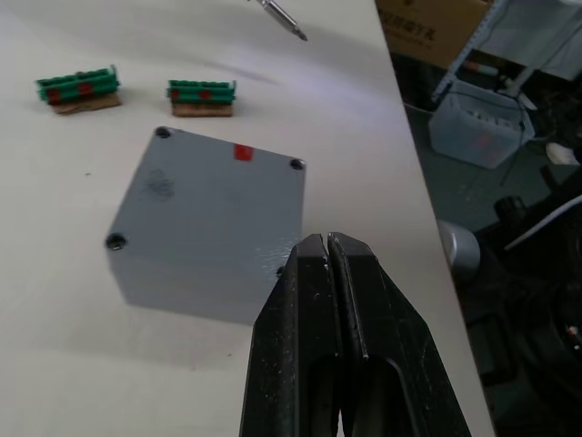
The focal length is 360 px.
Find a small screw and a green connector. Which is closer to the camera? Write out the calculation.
Small screw: pixel (115, 241), depth: about 13.9 cm
Green connector: pixel (100, 82), depth: about 24.0 cm
Compare the depths: 13.9 < 24.0
Closer to the camera: small screw
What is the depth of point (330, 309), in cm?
6.5
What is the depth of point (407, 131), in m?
0.324
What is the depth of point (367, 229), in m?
0.250
